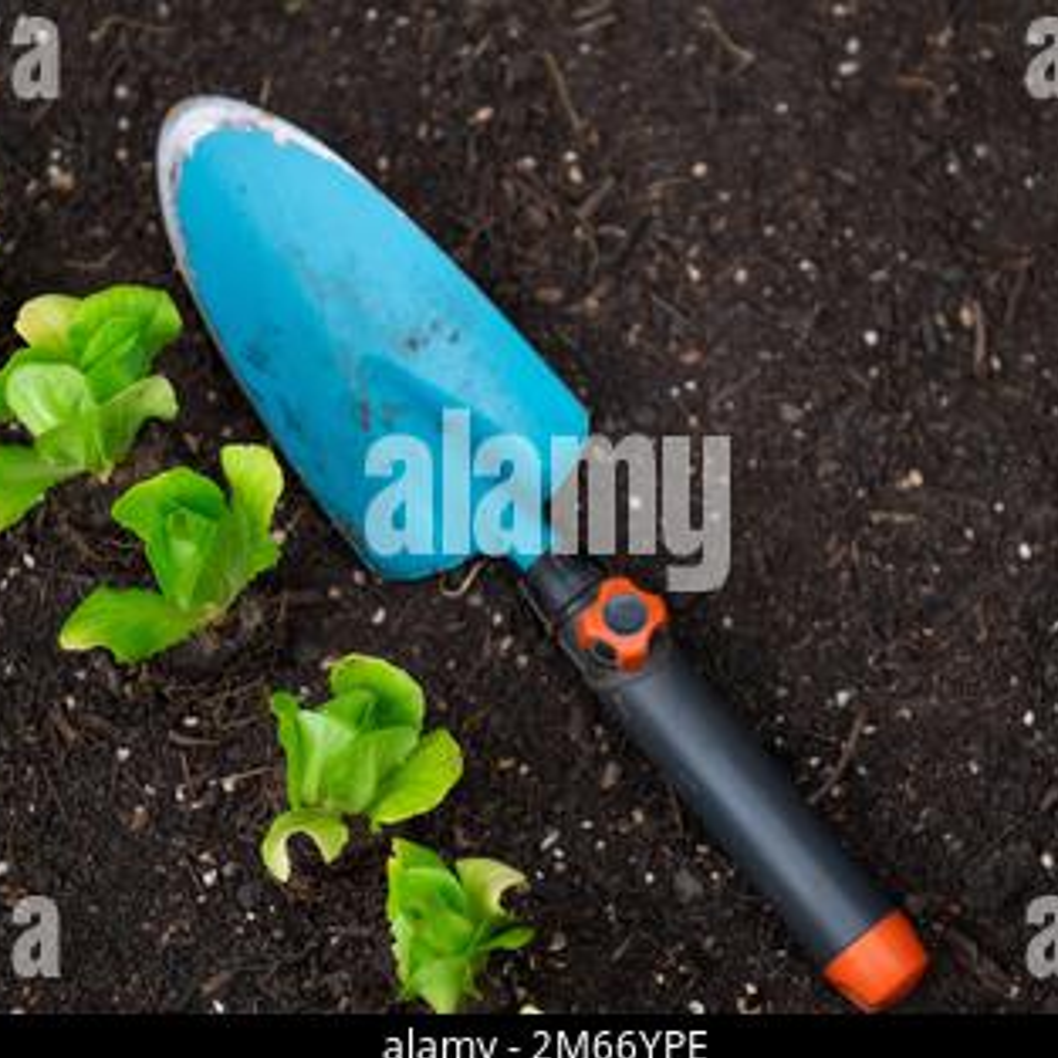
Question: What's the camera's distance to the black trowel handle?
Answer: Approximately 92.9 cm

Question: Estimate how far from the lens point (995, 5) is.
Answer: Approximately 103.4 cm

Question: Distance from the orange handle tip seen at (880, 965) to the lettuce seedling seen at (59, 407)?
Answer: Approximately 30.2 cm

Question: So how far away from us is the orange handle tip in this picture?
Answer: Approximately 91.5 cm

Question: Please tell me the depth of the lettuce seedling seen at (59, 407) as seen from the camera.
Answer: Approximately 91.3 cm

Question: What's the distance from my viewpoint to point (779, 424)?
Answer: Approximately 99.7 cm

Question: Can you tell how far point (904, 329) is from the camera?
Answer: Approximately 100.4 cm

